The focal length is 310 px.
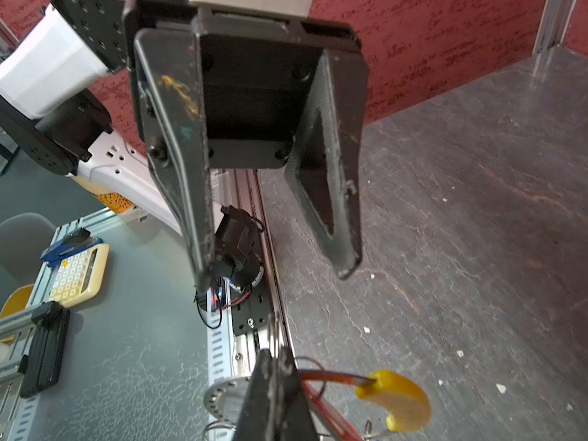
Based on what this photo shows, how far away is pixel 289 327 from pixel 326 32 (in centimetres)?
43.8

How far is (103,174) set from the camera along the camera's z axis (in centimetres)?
36.8

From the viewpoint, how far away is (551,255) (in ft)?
1.52

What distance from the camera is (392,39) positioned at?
64.3 centimetres

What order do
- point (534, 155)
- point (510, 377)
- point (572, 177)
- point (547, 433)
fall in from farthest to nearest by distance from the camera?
point (534, 155)
point (572, 177)
point (510, 377)
point (547, 433)

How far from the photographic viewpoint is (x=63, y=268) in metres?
0.68

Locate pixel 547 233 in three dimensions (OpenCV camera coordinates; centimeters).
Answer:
(36.2, 1.5, 48.1)

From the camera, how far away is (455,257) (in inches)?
19.59

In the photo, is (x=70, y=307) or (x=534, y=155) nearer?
(x=534, y=155)

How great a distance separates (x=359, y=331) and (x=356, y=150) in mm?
404

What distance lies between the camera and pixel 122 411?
496 mm

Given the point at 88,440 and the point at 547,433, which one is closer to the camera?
the point at 547,433

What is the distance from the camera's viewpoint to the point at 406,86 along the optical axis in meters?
0.73

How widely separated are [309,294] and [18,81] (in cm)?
45.5

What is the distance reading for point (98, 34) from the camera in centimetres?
20.2

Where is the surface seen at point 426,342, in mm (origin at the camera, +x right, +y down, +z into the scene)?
(173, 149, 445)

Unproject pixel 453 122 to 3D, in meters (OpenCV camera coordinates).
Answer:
(0.322, -0.190, 0.647)

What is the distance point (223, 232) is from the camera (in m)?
0.46

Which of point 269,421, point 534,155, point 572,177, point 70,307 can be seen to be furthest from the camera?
point 70,307

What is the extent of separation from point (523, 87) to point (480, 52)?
13.2 cm

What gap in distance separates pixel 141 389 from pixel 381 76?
2.433ft

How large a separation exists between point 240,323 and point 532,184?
0.52 meters

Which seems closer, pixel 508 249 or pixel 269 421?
pixel 269 421
